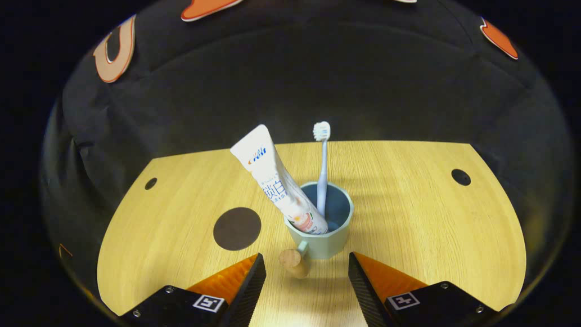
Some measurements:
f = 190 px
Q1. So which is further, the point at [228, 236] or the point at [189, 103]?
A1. the point at [189, 103]

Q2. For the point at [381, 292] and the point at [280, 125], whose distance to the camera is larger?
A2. the point at [280, 125]

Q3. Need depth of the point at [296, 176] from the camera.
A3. 350 mm

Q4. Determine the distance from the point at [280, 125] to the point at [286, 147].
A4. 66 mm

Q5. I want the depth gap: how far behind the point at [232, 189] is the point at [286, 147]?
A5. 75 mm

